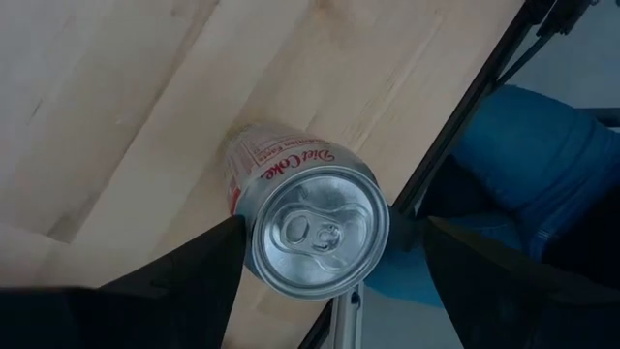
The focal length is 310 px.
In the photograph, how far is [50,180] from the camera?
0.634 feet

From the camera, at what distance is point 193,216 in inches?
8.98

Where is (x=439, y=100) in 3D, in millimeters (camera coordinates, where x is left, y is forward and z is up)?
(-109, 269, 67)

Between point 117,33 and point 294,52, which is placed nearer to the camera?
point 117,33

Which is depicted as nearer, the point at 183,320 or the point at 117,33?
the point at 183,320

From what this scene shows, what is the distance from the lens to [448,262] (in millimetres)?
90

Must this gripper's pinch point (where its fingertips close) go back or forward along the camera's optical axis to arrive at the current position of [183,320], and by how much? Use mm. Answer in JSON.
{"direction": "back", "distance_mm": 45}

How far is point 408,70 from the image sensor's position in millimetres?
252

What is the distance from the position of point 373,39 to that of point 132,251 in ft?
0.768

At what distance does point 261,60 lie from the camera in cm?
21.4

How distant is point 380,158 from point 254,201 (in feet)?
0.569

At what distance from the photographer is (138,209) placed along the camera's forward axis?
8.44 inches

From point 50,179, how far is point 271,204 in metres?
0.170

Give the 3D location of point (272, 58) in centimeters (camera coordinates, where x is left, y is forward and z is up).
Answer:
(2.7, 21.6, 8.2)

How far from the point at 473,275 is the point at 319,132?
0.177 metres

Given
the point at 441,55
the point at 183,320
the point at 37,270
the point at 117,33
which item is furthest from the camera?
the point at 441,55

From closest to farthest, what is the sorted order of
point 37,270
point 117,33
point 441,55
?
point 117,33, point 37,270, point 441,55

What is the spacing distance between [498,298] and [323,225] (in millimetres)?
61

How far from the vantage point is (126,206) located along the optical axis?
0.211 metres

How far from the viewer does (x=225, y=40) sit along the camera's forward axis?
0.204 meters

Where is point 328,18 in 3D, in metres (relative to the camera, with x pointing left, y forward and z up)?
(-0.012, 0.221, 0.112)

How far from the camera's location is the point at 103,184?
0.667 feet

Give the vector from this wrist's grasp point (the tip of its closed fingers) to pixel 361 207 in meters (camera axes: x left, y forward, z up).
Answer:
(-0.009, 0.012, 0.007)

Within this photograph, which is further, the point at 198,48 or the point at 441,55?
the point at 441,55

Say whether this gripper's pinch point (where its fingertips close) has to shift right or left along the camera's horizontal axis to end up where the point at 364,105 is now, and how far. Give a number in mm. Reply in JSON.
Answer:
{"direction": "right", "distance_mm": 31}

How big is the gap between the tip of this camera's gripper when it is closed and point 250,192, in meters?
0.036

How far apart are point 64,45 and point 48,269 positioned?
0.144m
